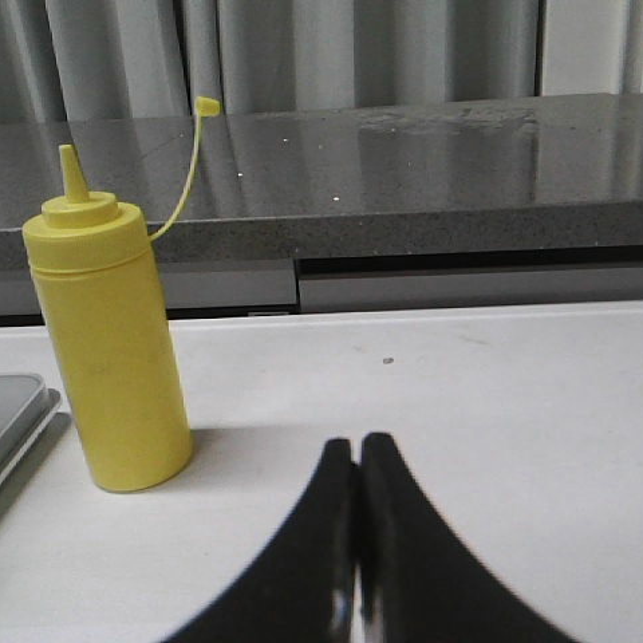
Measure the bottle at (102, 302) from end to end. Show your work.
True size ≈ 20.0 cm
Endpoints: (63, 146), (148, 487)
Apparent size = √((148 − 63)² + (487 − 146)²) = 351 px
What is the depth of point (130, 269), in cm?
34.7
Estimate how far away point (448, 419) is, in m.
0.447
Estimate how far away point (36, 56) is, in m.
1.121
